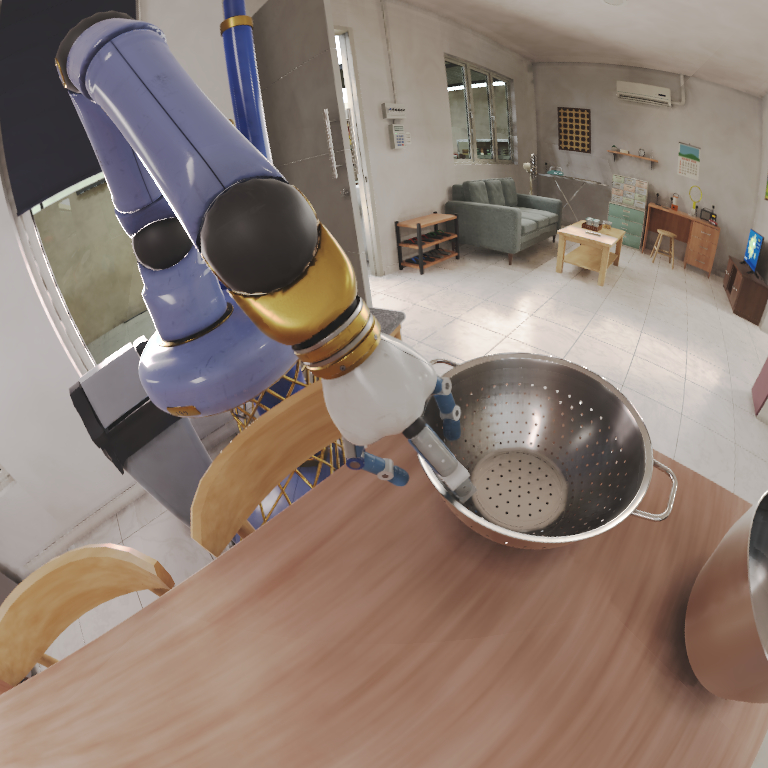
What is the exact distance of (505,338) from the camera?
199.4 cm

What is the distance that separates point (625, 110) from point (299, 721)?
6082mm

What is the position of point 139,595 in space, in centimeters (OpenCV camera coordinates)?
(-97.9, 84.7, 87.5)

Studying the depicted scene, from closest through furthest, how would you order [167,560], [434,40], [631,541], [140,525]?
[631,541] < [167,560] < [140,525] < [434,40]

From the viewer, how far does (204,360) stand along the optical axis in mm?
427

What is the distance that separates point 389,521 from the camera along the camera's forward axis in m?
0.36

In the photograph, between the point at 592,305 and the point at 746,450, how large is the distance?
1.65 m

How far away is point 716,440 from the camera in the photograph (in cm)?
109.1

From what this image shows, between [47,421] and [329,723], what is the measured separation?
1.49m

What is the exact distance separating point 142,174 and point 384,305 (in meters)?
2.30

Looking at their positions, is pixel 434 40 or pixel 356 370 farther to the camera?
pixel 434 40

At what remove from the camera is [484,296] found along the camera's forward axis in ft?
8.21

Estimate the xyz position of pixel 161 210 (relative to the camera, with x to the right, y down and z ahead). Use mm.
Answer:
(-319, -249, 354)

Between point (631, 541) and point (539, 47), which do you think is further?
point (539, 47)

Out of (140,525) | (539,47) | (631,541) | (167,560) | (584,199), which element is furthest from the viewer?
(584,199)

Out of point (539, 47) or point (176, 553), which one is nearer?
point (176, 553)

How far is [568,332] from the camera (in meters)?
1.99

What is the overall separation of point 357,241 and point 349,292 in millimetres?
1574

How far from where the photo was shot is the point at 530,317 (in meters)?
2.18

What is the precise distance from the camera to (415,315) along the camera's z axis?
234.4cm

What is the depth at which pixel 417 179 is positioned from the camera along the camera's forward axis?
2814 millimetres

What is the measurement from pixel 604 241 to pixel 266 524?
326.2 cm

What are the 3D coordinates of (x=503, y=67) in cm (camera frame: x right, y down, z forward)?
(162.3, -429.8, 281.2)
